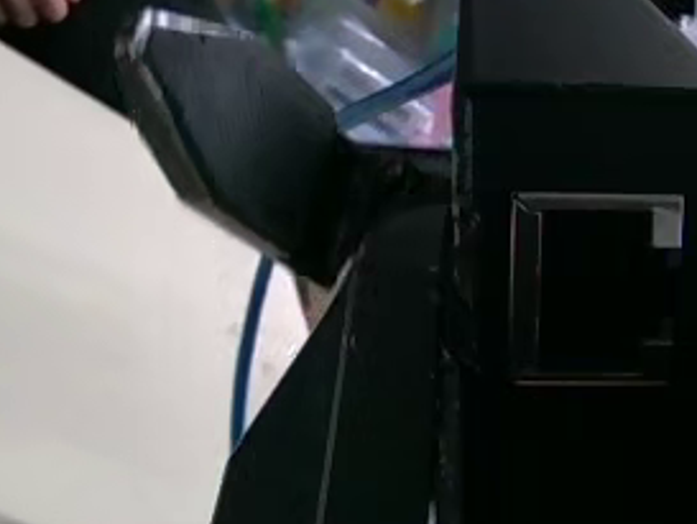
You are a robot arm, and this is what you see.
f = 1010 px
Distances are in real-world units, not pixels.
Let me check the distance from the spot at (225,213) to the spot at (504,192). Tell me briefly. Roughly 7.5 centimeters.
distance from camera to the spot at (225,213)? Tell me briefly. 14.2 centimeters, roughly.
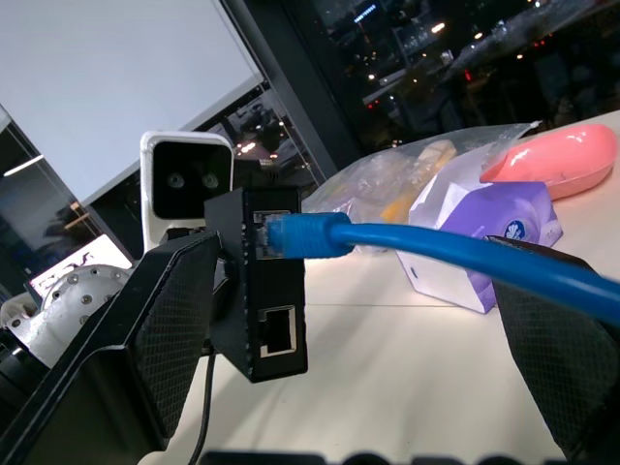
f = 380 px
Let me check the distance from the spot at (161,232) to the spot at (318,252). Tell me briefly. Roughly 12.6 centimeters.
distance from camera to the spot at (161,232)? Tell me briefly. 19.4 centimeters, roughly.
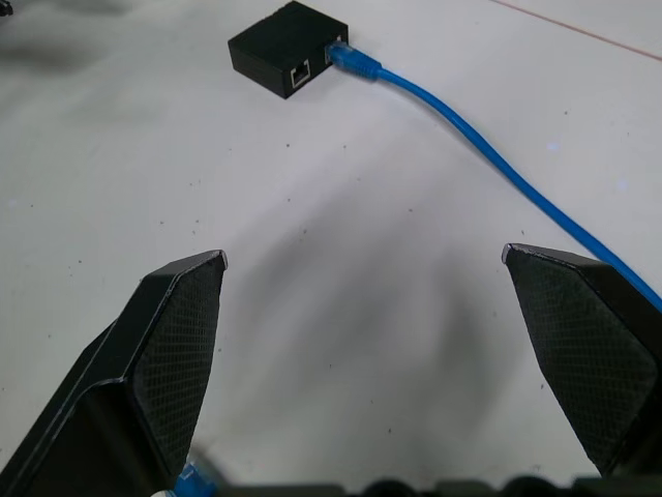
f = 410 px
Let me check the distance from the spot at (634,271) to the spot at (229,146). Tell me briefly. Roughly 18.1 centimeters.
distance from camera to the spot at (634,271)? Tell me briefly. 15.2 centimeters, roughly.
